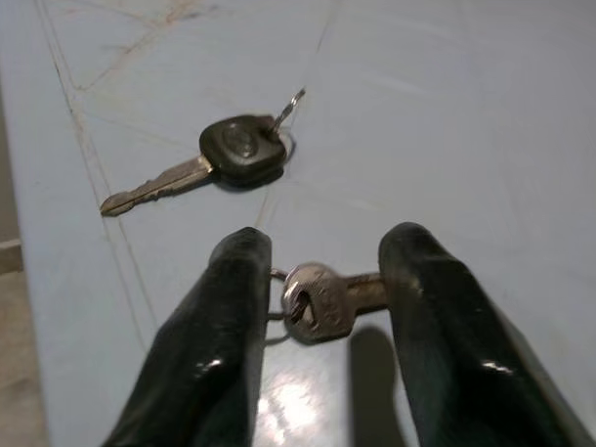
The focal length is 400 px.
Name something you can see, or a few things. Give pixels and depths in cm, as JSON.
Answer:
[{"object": "silver key", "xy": [323, 299], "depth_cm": 12.5}]

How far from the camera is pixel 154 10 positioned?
0.266 meters

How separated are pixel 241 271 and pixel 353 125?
0.444ft

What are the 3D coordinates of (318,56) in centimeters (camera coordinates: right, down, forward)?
(1.2, -10.4, 24.5)

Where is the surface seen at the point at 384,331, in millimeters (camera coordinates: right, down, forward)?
(27, 34, 124)

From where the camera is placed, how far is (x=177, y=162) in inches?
6.45

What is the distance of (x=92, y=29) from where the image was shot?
237 mm

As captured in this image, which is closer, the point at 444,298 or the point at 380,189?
the point at 444,298

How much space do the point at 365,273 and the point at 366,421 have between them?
0.047m

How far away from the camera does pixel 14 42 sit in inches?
8.54

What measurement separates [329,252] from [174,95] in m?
0.120

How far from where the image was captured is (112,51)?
22.2 centimetres

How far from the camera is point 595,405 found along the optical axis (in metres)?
0.114

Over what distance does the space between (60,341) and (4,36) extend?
20.1cm

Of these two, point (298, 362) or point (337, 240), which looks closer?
point (298, 362)

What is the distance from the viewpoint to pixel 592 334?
13.0 cm

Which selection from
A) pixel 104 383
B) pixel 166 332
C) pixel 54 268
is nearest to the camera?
pixel 166 332

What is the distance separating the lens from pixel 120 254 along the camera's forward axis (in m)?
0.132
